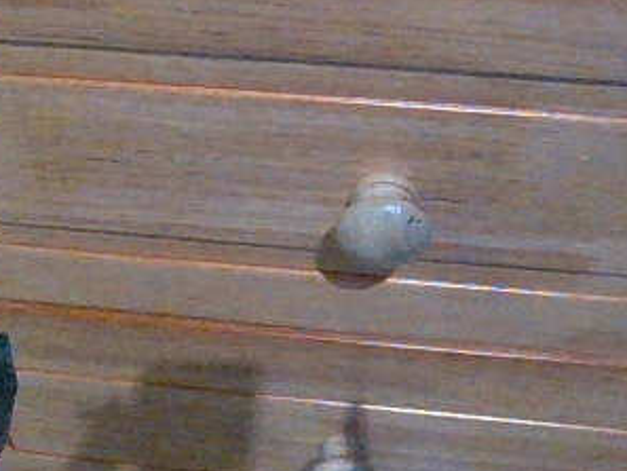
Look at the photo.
depth order the point at [520, 1] vs the point at [9, 123] - farther	The point at [9, 123]
the point at [336, 423] depth from viewpoint	12.6 inches
deeper object, the point at [275, 153] vs the point at [590, 3]	The point at [275, 153]
dist the drawer seen at [127, 125] to the point at [129, 70]	0.7 inches
distance from camera to the drawer seen at [127, 125]	8.6 inches
3D dist the point at [275, 153] to the point at [590, 3]	3.3 inches
distance the point at [336, 423] to the point at [283, 121]	5.8 inches
